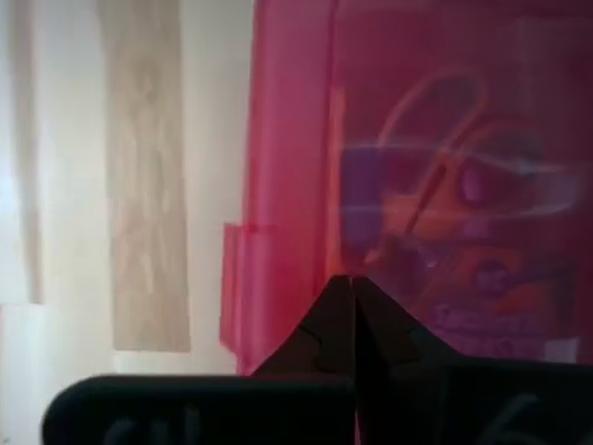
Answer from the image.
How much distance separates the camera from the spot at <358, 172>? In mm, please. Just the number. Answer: 195
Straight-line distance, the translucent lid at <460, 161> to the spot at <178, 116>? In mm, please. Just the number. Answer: 150
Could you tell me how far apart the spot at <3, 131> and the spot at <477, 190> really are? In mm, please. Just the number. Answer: 271
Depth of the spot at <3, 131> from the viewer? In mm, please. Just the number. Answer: 241
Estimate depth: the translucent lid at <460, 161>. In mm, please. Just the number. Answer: 193
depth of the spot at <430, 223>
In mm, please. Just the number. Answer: 194
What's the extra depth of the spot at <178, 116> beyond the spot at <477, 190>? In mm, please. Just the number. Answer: 30
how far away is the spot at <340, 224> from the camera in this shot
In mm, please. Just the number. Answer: 195
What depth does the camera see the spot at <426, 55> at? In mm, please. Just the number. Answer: 192
